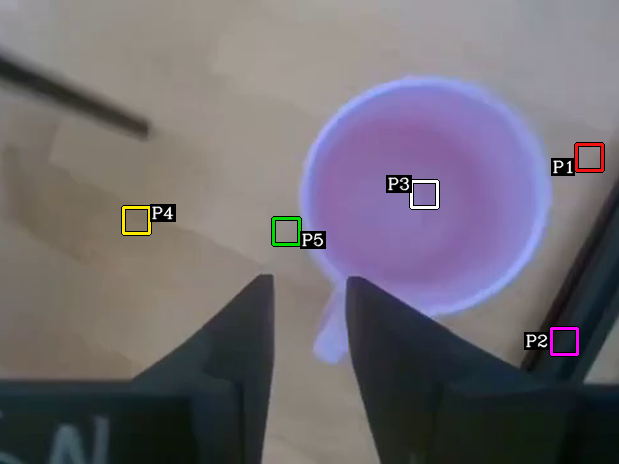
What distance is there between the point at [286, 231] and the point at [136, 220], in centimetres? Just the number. 10.0
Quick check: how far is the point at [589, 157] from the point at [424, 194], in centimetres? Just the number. 9.4
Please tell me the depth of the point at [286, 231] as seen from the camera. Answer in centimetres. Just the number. 26.1
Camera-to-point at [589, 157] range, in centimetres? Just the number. 24.8
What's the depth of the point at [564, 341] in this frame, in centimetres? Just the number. 24.4
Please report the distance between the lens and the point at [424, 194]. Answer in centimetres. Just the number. 24.8
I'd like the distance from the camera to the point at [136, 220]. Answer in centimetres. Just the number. 26.8
